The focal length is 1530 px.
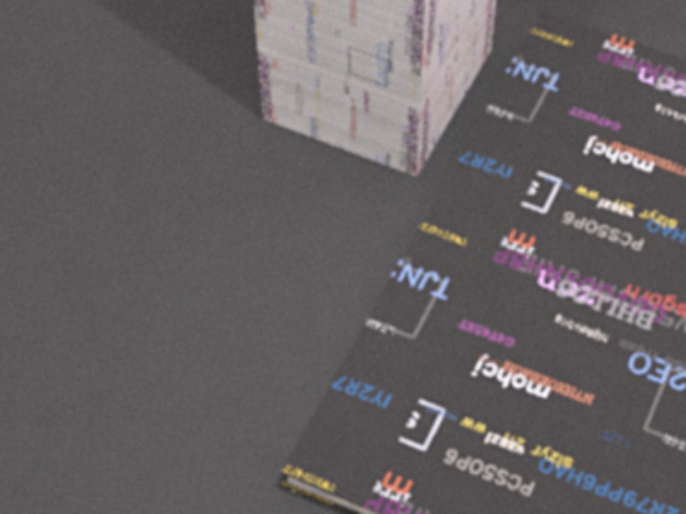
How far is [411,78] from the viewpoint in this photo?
1.790ft

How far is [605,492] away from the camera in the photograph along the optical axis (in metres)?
0.498

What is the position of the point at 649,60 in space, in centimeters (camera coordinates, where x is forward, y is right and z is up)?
(61.0, 12.3, 7.9)

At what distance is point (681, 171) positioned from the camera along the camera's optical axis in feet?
1.892

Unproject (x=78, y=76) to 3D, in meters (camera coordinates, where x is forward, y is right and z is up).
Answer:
(0.619, -0.104, 0.071)

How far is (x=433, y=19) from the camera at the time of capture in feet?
1.737

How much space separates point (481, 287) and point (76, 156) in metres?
0.166

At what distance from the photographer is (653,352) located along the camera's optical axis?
52.9 centimetres

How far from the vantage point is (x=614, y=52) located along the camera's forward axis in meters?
0.612

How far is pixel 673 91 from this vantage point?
1.969 feet

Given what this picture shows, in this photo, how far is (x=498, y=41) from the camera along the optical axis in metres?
0.630

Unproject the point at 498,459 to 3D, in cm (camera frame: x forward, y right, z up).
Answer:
(50.6, 5.1, -6.7)

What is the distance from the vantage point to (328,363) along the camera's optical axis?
540 mm
